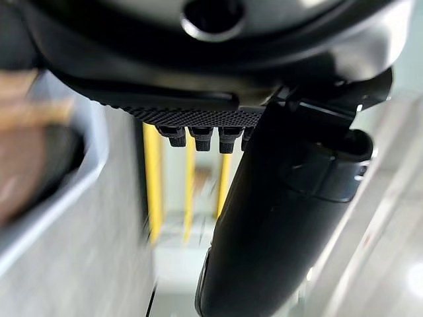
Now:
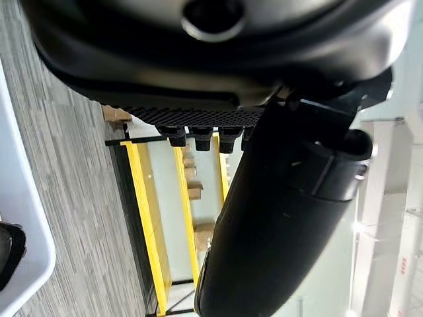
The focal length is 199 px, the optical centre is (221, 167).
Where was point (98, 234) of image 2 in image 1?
[118, 145]
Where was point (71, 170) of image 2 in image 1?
hidden
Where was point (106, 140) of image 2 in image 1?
hidden
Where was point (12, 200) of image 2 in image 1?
[90, 104]
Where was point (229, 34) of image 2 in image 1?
on the gripper
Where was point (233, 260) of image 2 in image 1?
on the gripper
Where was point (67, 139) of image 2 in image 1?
hidden
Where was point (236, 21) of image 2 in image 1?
on the gripper
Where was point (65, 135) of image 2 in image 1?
hidden
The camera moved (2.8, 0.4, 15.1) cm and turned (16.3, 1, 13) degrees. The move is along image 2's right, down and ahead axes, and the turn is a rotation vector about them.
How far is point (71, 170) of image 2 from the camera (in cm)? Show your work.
In image 1: hidden, so can't triangulate
Estimated depth ~ 115.1 cm
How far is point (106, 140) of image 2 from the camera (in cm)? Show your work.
In image 1: hidden, so can't triangulate
Estimated depth ~ 157.9 cm
